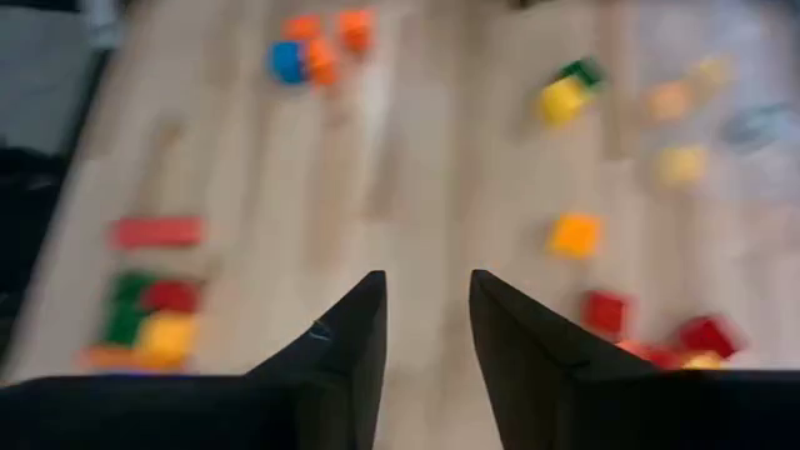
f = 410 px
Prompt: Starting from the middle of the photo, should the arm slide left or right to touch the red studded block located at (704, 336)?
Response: right

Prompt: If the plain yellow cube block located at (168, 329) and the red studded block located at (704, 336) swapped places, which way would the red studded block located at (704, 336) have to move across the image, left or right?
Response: left

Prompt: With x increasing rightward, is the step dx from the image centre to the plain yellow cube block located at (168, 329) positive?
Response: no

